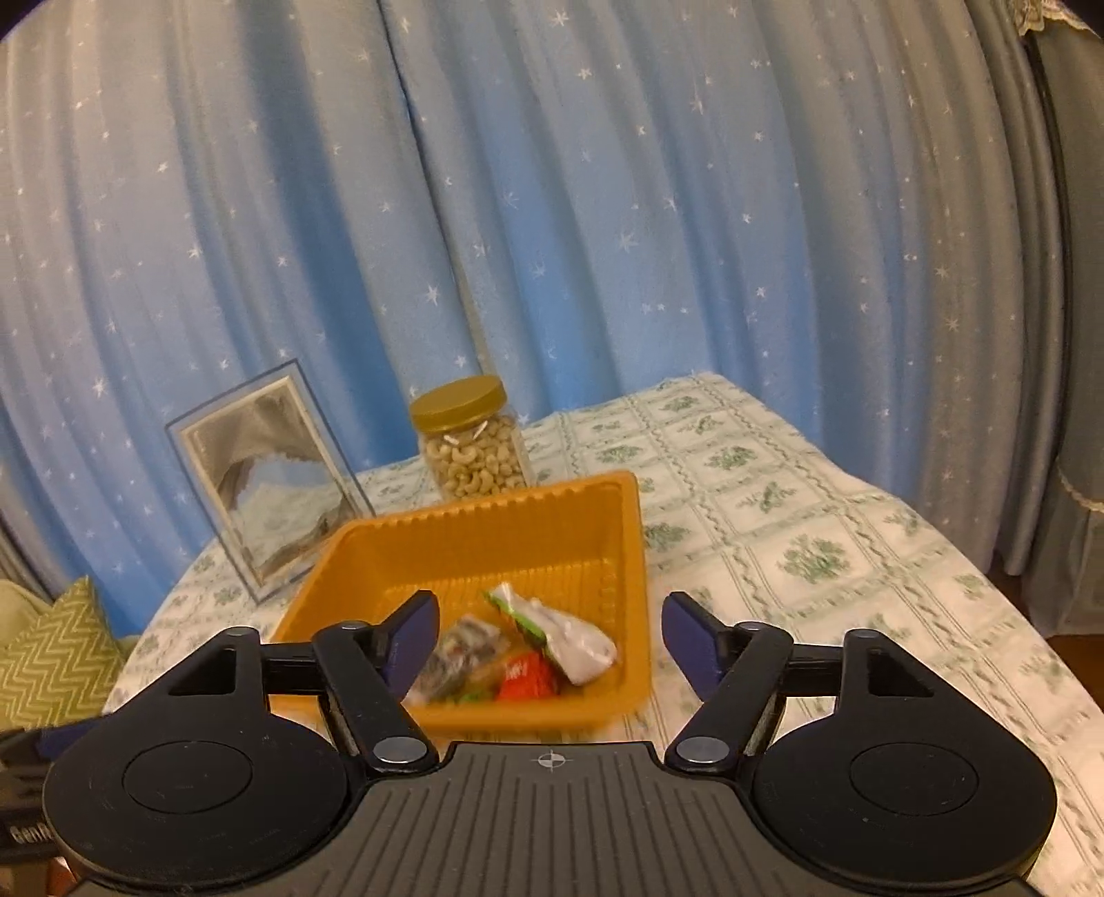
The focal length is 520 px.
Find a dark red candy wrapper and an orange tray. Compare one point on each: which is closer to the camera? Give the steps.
Dark red candy wrapper: at (530, 677), depth ~ 30.2 cm
Orange tray: at (569, 543), depth ~ 41.7 cm
Compare the depths: 30.2 < 41.7
Closer to the camera: dark red candy wrapper
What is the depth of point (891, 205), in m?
0.68
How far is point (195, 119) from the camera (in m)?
0.53
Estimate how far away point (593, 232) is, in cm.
68.8
